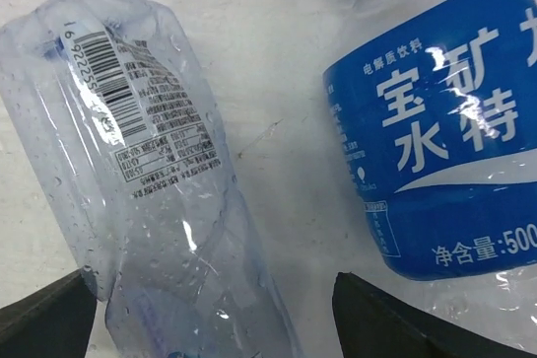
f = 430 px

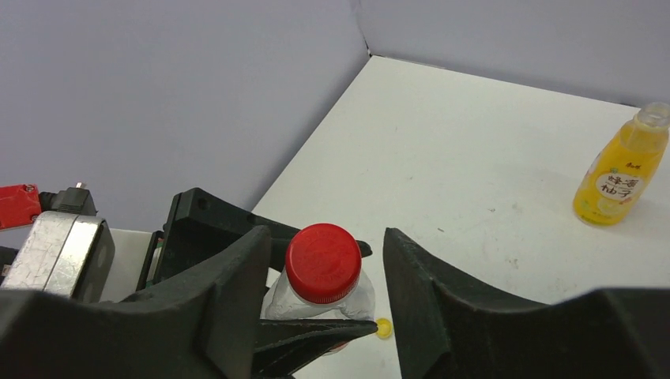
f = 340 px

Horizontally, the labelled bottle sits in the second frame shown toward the right.
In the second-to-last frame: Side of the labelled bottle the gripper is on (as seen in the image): right
